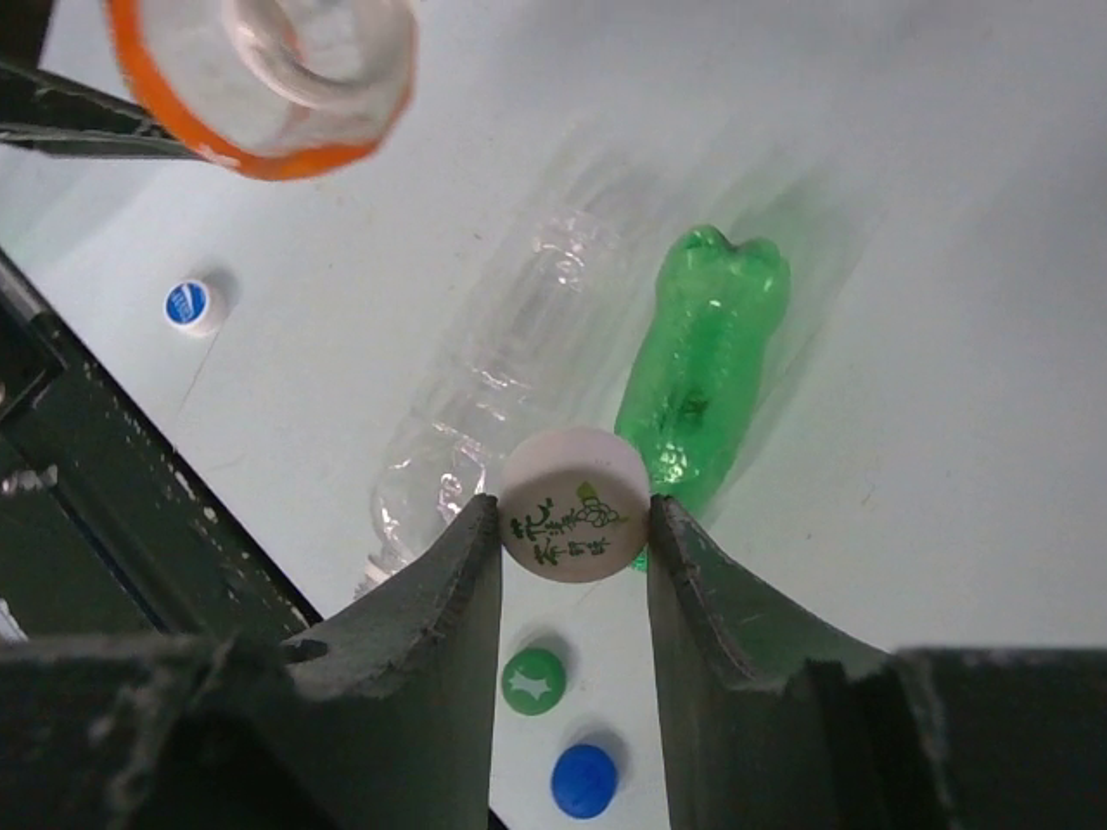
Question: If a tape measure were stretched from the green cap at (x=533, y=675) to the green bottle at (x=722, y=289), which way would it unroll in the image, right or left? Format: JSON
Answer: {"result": "right"}

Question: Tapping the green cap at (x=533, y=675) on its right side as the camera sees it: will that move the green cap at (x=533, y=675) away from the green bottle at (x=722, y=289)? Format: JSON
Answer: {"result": "yes"}

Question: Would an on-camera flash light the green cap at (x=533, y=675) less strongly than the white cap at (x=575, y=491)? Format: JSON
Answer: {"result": "yes"}

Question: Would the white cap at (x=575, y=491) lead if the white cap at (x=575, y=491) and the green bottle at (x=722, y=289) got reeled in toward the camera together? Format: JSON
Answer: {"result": "yes"}

